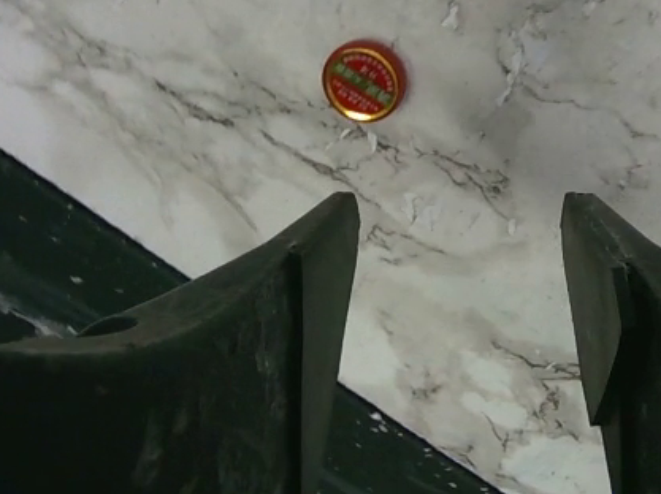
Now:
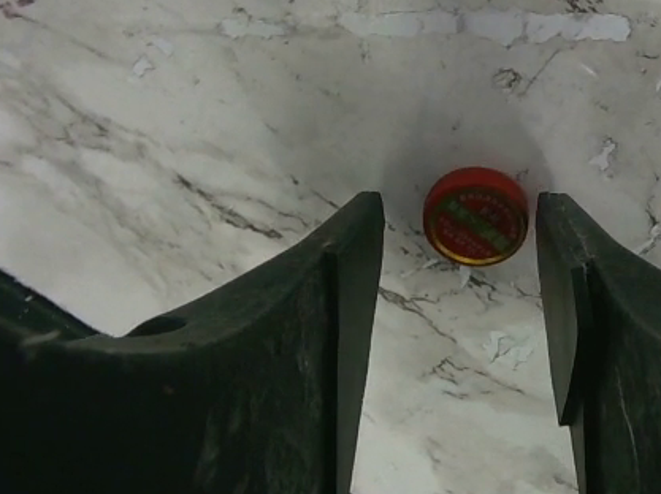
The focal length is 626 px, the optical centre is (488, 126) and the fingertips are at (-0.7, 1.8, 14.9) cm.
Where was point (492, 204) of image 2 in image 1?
[368, 62]
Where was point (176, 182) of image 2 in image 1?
[155, 87]
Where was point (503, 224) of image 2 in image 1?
[380, 79]
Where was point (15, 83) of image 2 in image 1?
[43, 22]
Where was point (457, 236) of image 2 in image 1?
[349, 95]
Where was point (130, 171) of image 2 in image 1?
[124, 83]
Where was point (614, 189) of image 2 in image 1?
[468, 45]
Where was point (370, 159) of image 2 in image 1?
[283, 46]
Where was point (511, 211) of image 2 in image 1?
[383, 66]
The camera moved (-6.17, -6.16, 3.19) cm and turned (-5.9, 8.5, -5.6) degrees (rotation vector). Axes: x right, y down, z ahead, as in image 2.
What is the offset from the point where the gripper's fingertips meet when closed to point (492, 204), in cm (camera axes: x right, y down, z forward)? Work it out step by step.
Same point in image 1: (368, 62)
Lens distortion: small
With the camera's turn undone = (368, 62) rotated by (5.9, -8.5, 5.6) degrees = (276, -25)
Parallax in y = -25 − 204 = -229 px
Pixels from centre = -25 − 126 = -151 px
Depth = (focal length × move down − pixels from centre × move ahead) / parallax = (626 × (-6.16) − (-151) × 3.19) / (-229) = (-3856.16 − (-481.69)) / (-229) = -3374.47 / (-229) = 14.7 cm
Right of the camera = (x − centre x) × depth / focal length = (492 − 488) × 14.7 / 626 = 0.1 cm
Down from the camera = (y − centre y) × depth / focal length = (204 − 126) × 14.7 / 626 = 1.8 cm
From the fingertips = (right, down, depth) − fingertips = (0.1, 1.8, 14.7) − (-0.7, 1.8, 14.9) = (0.8, 0.0, -0.2) cm
Between the fingers? yes
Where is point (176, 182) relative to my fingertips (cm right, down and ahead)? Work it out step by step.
Same point in image 1: (155, 87)
Lens distortion: small
With the camera's turn undone = (155, 87) rotated by (5.9, -8.5, 5.6) degrees = (28, -27)
Parallax in y = -27 − 182 = -209 px
Pixels from centre = -27 − 126 = -153 px
Depth = (focal length × move down − pixels from centre × move ahead) / parallax = (626 × (-6.16) − (-153) × 3.19) / (-209) = (-3856.16 − (-488.07)) / (-209) = -3368.09 / (-209) = 16.1 cm
Right of the camera = (x − centre x) × depth / focal length = (176 − 488) × 16.1 / 626 = -8.0 cm
Down from the camera = (y − centre y) × depth / focal length = (182 − 126) × 16.1 / 626 = 1.4 cm
From the fingertips = (right, down, depth) − fingertips = (-8.0, 1.4, 16.1) − (-0.7, 1.8, 14.9) = (-7.3, -0.4, 1.2) cm
Between the fingers? no
